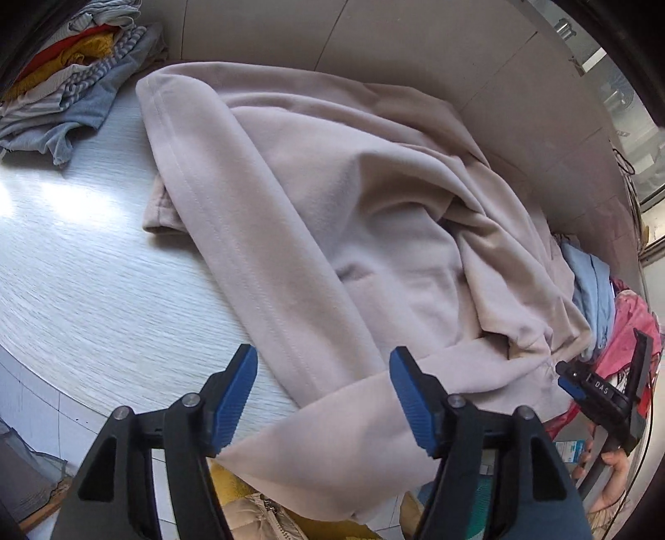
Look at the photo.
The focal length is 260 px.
What depth does the camera see the spot at column 179, row 243 at?

~148 millimetres

How much distance lies between the spot at column 449, row 158 and the spot at column 337, row 80, point to point?

~156 millimetres

Depth estimate for the spot at column 449, row 158, please.

~235 millimetres

How much distance separates the camera from the spot at column 159, row 291?

~135 millimetres

Is the camera closer to the spot at column 255, row 104 than to the spot at column 442, row 108? True or false?

true

Range to the spot at column 337, row 80?

~225 millimetres

How far does the spot at column 496, row 394 lie from the point of view of this shot?

~160 millimetres

Measure the spot at column 179, row 243 to the spot at column 496, row 394, straight line.

~266 millimetres

